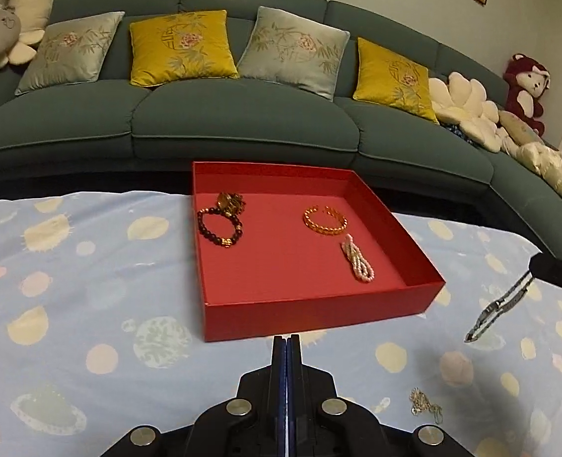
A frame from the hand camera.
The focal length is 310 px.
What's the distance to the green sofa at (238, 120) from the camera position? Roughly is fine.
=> About 853 mm
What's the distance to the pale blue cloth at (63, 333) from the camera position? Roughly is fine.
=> About 208 mm
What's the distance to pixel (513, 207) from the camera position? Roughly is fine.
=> About 978 mm
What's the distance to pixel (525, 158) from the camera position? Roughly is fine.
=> About 1171 mm
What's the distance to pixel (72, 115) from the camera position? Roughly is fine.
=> About 732 mm
